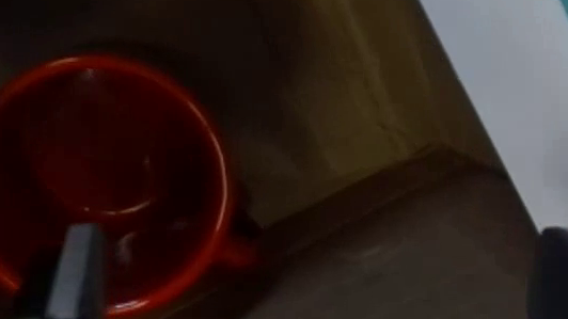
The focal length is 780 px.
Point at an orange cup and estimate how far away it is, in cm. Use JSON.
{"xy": [97, 179], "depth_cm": 35.0}
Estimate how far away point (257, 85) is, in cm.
34.2
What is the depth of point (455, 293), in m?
0.25
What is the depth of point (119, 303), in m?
0.28
